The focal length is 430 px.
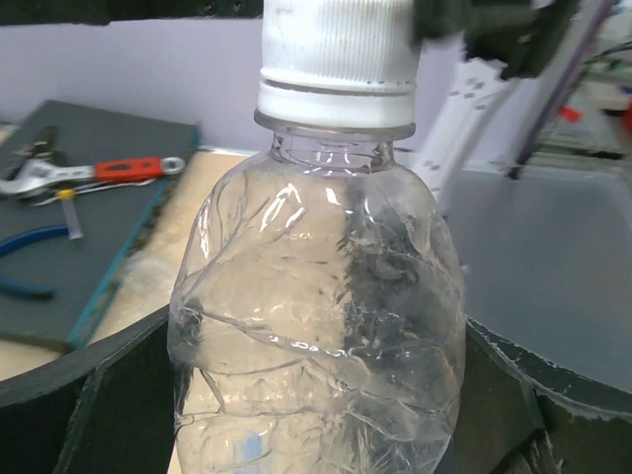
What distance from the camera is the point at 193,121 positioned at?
844mm

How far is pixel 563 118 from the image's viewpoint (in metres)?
0.990

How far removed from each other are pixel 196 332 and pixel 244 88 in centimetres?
74.2

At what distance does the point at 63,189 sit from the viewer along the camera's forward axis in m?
0.655

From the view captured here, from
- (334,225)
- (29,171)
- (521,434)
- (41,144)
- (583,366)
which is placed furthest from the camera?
(41,144)

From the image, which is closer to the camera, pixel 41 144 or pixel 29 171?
pixel 29 171

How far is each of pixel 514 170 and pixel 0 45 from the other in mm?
962

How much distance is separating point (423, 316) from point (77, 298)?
0.568m

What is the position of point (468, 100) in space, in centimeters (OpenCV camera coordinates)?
(17.4, -15.5, 47.4)

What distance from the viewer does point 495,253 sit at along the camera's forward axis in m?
0.712

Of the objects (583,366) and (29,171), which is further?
(29,171)

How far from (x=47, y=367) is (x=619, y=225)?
3.092 feet

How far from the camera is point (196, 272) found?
0.357ft

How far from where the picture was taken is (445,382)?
106 mm

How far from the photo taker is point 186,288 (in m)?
0.110

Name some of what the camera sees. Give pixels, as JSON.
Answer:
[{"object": "crinkled clear bottle", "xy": [310, 296]}]

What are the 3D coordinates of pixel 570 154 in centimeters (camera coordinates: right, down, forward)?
(56.3, -18.3, 90.7)

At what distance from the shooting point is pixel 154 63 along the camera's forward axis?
756 mm
